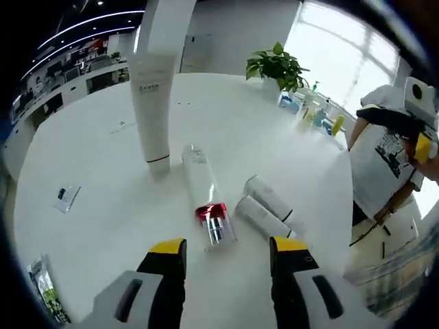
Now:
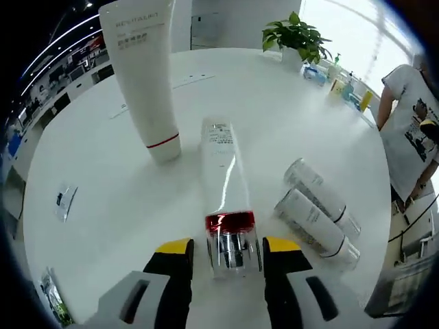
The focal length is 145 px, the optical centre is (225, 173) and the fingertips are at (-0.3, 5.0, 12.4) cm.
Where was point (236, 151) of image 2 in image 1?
[209, 170]
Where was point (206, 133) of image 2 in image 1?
[188, 156]
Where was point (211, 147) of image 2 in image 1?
[192, 165]
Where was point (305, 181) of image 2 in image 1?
[257, 190]
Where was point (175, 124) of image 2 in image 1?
[168, 147]
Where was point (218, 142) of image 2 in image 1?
[197, 162]
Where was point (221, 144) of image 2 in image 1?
[198, 164]
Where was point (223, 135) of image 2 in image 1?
[199, 158]
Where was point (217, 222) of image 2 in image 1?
[207, 210]
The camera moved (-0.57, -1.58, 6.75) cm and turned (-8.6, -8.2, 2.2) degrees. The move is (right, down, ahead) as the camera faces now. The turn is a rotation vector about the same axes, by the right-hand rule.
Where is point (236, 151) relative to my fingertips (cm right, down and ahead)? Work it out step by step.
Match in image 1: (209, 170)
Lens distortion: small
Corrected for the turn = (209, 170) rotated by (8.6, 8.2, -2.2) degrees = (229, 148)
Disparity in x = 229 - 236 = -7 px, too small to triangulate
Depth ≈ 13.5 cm
Right of the camera = (x - centre x) * depth / focal length = (236 - 225) * 13.5 / 145 = 1.0 cm
Down from the camera = (y - centre y) * depth / focal length = (151 - 173) * 13.5 / 145 = -2.0 cm
From the fingertips = (right, down, depth) - fingertips = (1.0, -2.0, 13.5) - (-0.3, 5.0, 12.4) = (1.3, -7.0, 1.1) cm
Between the fingers? no
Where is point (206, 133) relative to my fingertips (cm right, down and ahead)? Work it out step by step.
Match in image 1: (188, 156)
Lens distortion: small
Corrected for the turn = (188, 156) rotated by (8.6, 8.2, -2.2) degrees = (208, 135)
Disparity in x = 208 - 206 = 2 px, too small to triangulate
Depth ≈ 14.8 cm
Right of the camera = (x - centre x) * depth / focal length = (206 - 225) * 14.8 / 145 = -1.9 cm
Down from the camera = (y - centre y) * depth / focal length = (133 - 173) * 14.8 / 145 = -4.1 cm
From the fingertips = (right, down, depth) - fingertips = (-1.9, -4.1, 14.8) - (-0.3, 5.0, 12.4) = (-1.6, -9.1, 2.4) cm
Between the fingers? no
